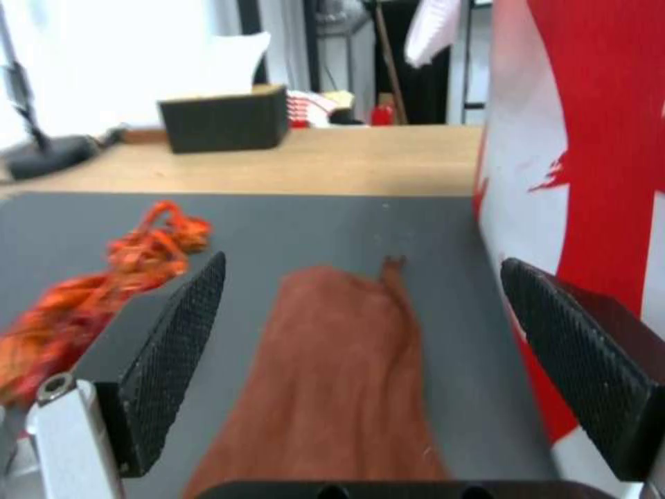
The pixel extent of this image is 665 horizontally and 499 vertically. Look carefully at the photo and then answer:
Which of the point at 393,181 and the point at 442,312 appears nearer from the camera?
the point at 442,312

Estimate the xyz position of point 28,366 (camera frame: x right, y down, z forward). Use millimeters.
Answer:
(-241, 68, 263)

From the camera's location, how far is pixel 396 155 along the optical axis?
602mm

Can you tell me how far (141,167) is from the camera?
2.277ft

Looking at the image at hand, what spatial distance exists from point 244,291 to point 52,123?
855mm

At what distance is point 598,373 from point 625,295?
0.301 ft

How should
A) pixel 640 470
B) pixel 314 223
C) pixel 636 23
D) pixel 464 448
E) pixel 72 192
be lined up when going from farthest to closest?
pixel 72 192 → pixel 314 223 → pixel 464 448 → pixel 636 23 → pixel 640 470

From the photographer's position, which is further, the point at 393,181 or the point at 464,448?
the point at 393,181

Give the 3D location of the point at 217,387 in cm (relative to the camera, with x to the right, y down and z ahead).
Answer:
(-9.3, 8.1, 26.7)

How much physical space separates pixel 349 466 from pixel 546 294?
139 millimetres

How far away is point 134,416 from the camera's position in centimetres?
7.1

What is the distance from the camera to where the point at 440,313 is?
304 millimetres

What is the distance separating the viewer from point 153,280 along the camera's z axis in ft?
1.090

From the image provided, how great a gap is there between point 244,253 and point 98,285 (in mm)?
150

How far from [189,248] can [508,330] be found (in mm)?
336

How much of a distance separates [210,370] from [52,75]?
0.884 meters

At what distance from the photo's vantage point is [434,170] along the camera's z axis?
0.539m

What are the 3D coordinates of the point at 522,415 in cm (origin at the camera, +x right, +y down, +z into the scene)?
(12.7, 8.3, 22.7)

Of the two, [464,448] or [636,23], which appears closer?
[636,23]

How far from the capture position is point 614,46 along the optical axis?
0.474 ft

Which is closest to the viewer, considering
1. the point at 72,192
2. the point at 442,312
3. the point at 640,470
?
the point at 640,470

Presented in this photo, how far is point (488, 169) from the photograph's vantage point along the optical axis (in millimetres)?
289

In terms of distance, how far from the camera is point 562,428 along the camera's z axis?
0.620 feet
